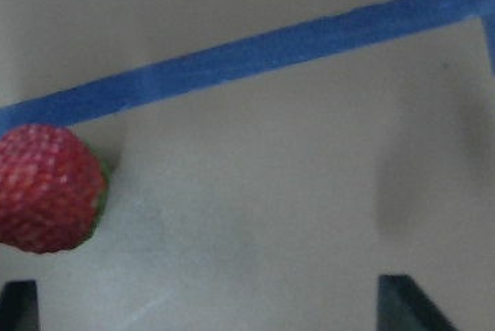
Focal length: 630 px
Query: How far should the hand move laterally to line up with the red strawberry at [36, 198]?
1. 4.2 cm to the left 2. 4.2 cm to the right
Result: 1
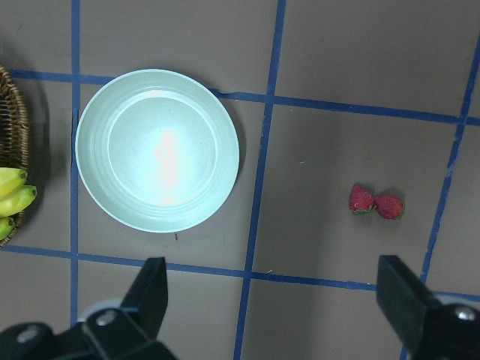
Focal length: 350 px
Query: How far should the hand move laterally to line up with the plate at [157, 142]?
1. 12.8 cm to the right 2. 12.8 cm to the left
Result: 2
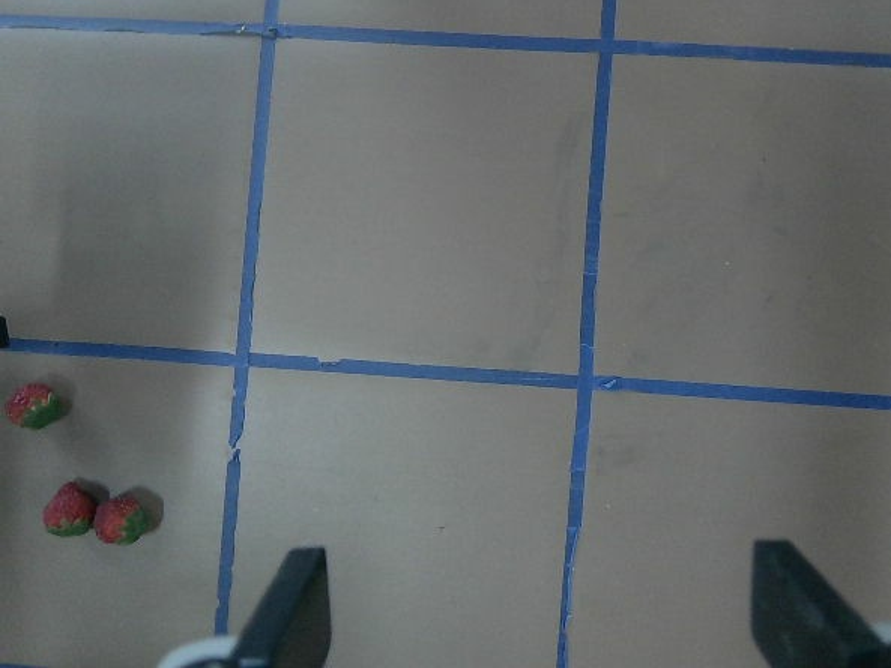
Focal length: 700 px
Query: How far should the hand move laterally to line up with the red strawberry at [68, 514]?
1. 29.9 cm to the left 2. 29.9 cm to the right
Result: 1
